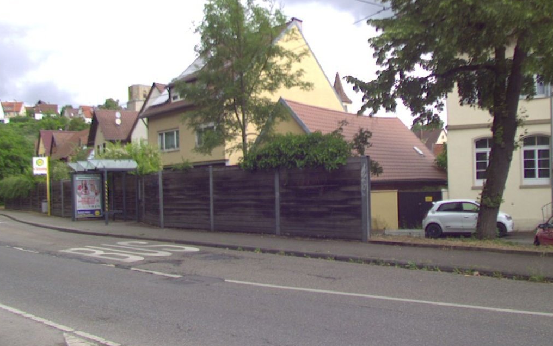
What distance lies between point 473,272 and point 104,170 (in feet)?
55.2

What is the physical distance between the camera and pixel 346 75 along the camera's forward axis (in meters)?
15.4

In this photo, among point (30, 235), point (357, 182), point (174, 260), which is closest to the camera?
point (174, 260)

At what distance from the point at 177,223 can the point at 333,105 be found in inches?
955

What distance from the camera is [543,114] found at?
23513 millimetres

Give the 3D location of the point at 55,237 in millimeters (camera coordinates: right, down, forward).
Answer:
(-8131, 2312, 19875)

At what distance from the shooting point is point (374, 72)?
1585cm

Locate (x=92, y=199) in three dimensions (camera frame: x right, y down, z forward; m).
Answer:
(-8.97, 1.28, 26.43)

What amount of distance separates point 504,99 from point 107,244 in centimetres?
1200

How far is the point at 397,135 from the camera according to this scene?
122 ft

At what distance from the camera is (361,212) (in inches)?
525

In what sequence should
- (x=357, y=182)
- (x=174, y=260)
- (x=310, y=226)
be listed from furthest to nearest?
(x=310, y=226)
(x=357, y=182)
(x=174, y=260)

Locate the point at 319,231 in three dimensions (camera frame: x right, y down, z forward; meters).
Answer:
(1.14, 1.52, 14.28)

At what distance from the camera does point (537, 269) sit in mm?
8879

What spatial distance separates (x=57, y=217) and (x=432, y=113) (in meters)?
22.8

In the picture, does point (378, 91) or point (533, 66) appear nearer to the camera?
point (533, 66)

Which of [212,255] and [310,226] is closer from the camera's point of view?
[212,255]

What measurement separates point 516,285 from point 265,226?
333 inches

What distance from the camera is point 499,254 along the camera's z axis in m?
10.6

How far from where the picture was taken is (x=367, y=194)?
13.2 meters

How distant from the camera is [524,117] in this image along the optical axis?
13335 millimetres

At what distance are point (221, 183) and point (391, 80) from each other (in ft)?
19.8

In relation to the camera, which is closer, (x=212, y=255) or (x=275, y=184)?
(x=212, y=255)
